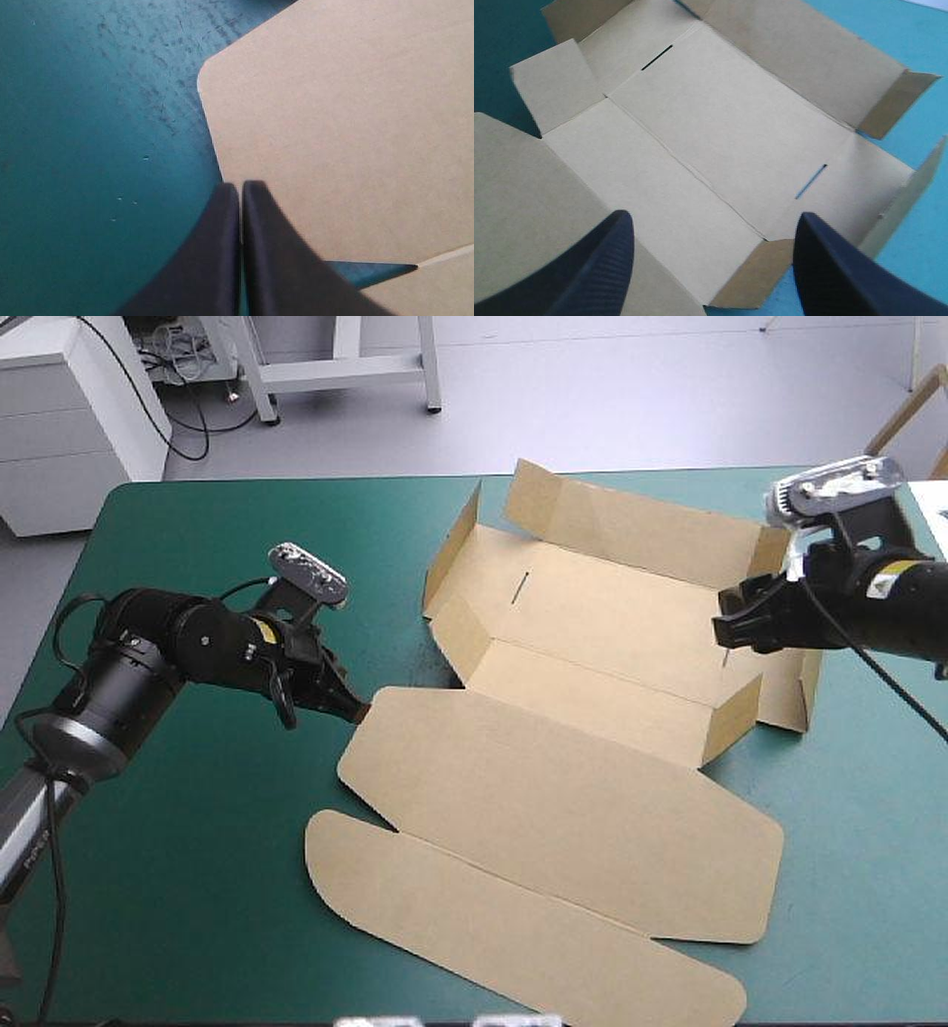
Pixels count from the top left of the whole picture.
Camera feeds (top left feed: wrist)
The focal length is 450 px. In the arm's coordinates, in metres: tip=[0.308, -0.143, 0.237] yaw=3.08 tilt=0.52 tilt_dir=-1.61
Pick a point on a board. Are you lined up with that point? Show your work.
Board: pixel (384, 102)
Spot straight below the gripper: (243, 187)
Gap right in the picture ≈ 0.090 m
Gap up in the picture ≈ 0.052 m
Picture right, in the arm's axes = (cos(yaw), sin(yaw)) = (cos(3.08), sin(3.08)) = (-0.998, 0.062)
Picture up, in the arm's axes = (-sin(yaw), cos(yaw)) = (-0.062, -0.998)
Move = gap right * picture right + gap up * picture up = 0.090 * (-0.998, 0.062) + 0.052 * (-0.062, -0.998) = (-0.093, -0.046) m
New position = tip + move = (0.308, -0.143) + (-0.093, -0.046) = (0.215, -0.189) m
Distance to move = sqrt((-0.093)^2 + (-0.046)^2) = 0.104 m
Lined up (within 0.02 m)? 0.104 >= 0.02, so no
